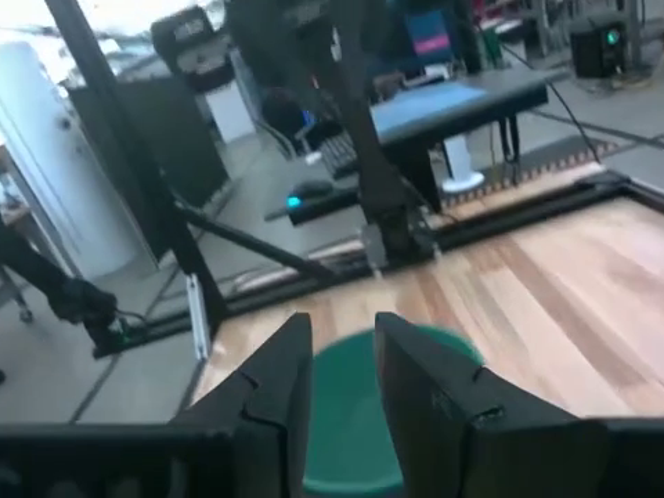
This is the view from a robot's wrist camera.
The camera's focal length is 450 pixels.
please estimate depth for the spot at 610,375
about 0.5 m
how far between the spot at 87,321 and the spot at 433,455
about 0.9 m
Is the spot at 87,321 less than 0.56 m out from the lens? Reply YES or NO.
NO
How much extra depth does the spot at 572,61 have over the spot at 112,289?
about 0.9 m
What distance is the spot at 82,201 from the camera at?
about 3.9 m
I want to know how far the spot at 109,245 is from the camera.
about 4.1 m
how far is the spot at 112,289 from the spot at 572,61 in real life
about 5.1 m
